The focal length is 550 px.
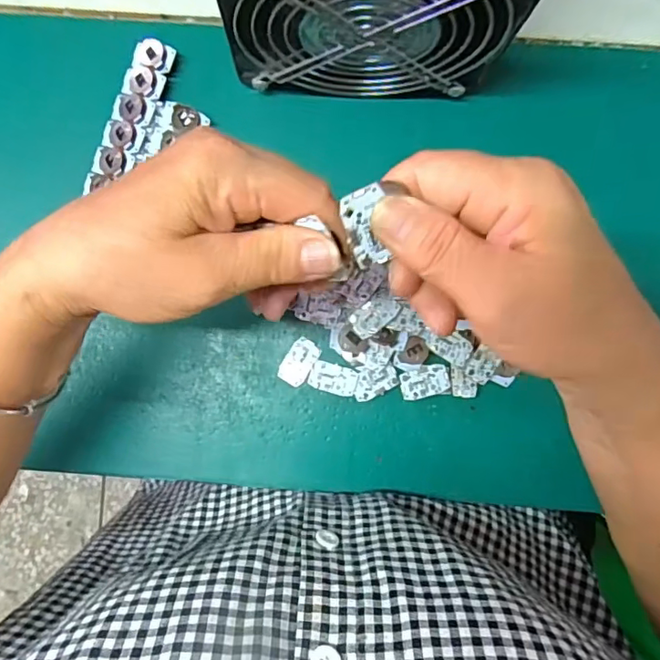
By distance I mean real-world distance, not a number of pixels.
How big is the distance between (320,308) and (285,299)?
10.3 centimetres

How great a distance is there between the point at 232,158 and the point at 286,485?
228 mm

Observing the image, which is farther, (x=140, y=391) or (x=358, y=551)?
(x=140, y=391)

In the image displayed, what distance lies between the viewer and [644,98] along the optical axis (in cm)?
37.5

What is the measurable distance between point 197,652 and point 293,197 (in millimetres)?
179

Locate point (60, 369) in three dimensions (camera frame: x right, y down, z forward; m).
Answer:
(-0.123, 0.018, 0.243)

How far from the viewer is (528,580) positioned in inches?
13.07

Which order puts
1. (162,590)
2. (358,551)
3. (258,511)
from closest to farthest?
1. (162,590)
2. (358,551)
3. (258,511)

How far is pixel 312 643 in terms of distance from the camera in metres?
0.221

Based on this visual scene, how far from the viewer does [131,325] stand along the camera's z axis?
356 millimetres

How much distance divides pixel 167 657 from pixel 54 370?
12.9cm

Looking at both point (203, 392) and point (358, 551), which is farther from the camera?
point (203, 392)

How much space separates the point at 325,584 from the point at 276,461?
0.117 metres

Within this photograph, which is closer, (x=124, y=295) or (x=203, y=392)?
(x=124, y=295)

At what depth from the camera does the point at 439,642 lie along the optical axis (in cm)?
21.8

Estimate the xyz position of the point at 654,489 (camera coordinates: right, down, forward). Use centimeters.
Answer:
(13.5, 6.7, 23.5)

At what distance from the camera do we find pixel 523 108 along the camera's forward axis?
1.215 ft

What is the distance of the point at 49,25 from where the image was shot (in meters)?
0.366

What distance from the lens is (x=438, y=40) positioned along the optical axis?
0.297 meters

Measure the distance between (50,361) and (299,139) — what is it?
0.226 metres

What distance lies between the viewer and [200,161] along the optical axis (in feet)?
0.628

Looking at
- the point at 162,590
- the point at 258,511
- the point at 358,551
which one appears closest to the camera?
the point at 162,590

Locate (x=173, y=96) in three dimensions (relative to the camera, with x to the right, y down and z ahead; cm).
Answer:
(-10.2, -15.0, 35.9)
